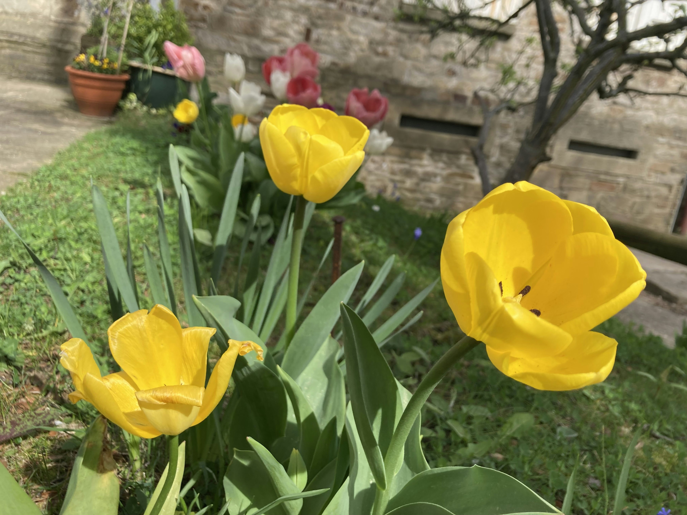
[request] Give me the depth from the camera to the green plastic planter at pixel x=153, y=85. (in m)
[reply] 3.390
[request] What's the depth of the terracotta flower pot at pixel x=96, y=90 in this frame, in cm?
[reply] 304.4
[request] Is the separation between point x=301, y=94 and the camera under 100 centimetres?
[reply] no
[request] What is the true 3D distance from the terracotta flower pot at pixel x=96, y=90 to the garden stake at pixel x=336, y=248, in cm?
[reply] 237.4
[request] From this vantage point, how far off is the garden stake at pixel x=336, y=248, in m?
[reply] 1.130
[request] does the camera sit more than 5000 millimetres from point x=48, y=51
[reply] no
